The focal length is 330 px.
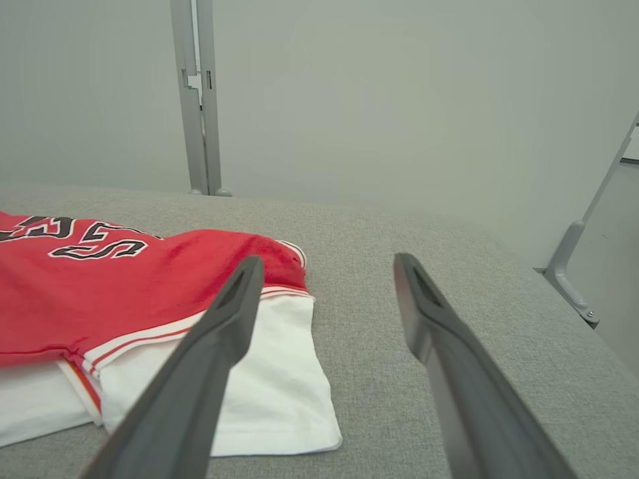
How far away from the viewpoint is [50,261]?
0.248 meters

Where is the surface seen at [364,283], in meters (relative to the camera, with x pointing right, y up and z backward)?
(0.044, -0.043, -0.321)

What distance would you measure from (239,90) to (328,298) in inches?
22.55

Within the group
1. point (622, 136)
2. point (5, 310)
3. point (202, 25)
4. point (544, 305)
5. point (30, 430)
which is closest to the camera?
point (30, 430)

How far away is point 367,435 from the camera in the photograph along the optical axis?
0.201 m

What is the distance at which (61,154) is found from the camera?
0.739 meters

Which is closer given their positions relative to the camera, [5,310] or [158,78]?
[5,310]

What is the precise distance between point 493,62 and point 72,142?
0.931 metres

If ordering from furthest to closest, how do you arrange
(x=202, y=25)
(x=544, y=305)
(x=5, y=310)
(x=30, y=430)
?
1. (x=202, y=25)
2. (x=544, y=305)
3. (x=5, y=310)
4. (x=30, y=430)

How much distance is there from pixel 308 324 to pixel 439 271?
6.73 inches

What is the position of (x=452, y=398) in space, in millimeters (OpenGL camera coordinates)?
(26, -31, -64)

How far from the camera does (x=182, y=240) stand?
292 mm

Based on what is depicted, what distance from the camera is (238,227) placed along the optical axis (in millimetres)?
387

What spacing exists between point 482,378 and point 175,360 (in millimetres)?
63

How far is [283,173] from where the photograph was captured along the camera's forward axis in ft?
2.587

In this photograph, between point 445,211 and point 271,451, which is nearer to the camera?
point 271,451

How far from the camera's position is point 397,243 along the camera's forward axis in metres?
0.401

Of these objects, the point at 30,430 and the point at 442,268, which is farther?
the point at 442,268

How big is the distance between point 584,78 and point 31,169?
4.143 feet

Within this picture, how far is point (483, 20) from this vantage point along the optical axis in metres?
0.630

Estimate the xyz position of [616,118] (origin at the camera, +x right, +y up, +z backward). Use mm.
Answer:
(670, 274, -721)

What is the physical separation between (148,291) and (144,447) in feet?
0.706

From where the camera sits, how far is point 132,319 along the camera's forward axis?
224mm
